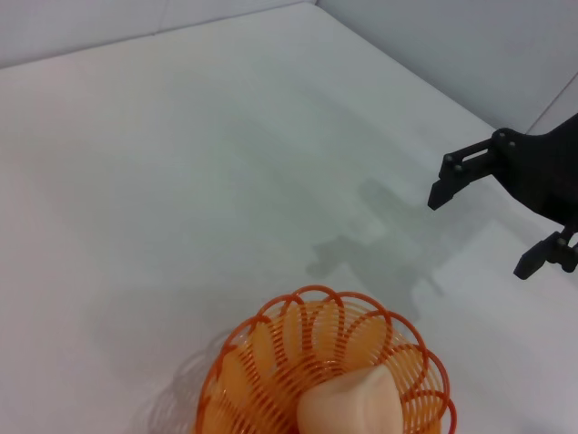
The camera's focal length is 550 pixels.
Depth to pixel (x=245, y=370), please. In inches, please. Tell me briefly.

From where the picture was taken, pixel (x=245, y=370) is about 12 inches away.

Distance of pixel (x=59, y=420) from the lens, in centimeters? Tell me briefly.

The estimated depth of pixel (x=59, y=420) from the camera is 28 centimeters.

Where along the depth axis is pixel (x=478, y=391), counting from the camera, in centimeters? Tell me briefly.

Along the camera's viewing axis, pixel (x=478, y=391) is 44 centimeters out.

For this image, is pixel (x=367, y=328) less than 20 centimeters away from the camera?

no

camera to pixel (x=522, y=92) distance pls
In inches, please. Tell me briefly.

Pixel (x=522, y=92) lies at roughly 32 inches from the camera.

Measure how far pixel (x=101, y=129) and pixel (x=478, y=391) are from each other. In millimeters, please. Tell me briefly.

The actual distance between pixel (x=101, y=129) and pixel (x=478, y=391) is close to 368 millimeters.

